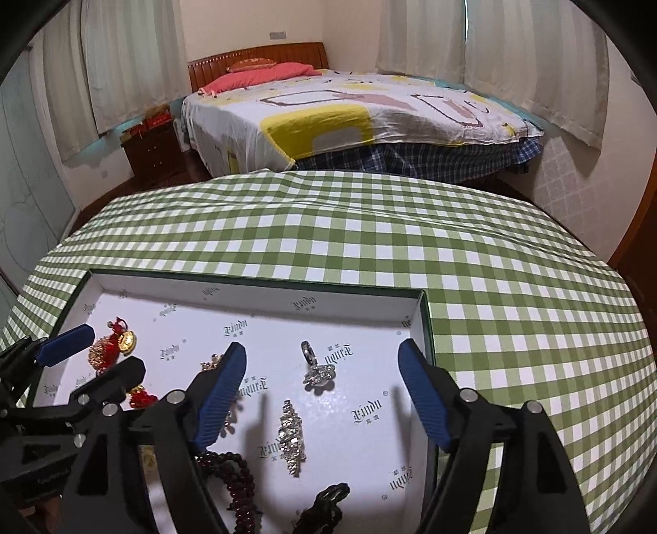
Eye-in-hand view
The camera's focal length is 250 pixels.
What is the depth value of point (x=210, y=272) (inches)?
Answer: Maybe 8.6 in.
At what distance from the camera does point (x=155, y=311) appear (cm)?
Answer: About 18.9 cm.
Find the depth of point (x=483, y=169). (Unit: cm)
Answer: Its depth is about 70.6 cm.
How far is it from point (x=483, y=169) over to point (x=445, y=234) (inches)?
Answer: Around 30.3 in.
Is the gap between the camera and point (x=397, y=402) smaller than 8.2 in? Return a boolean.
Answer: True
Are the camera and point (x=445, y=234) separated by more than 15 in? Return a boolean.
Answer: False
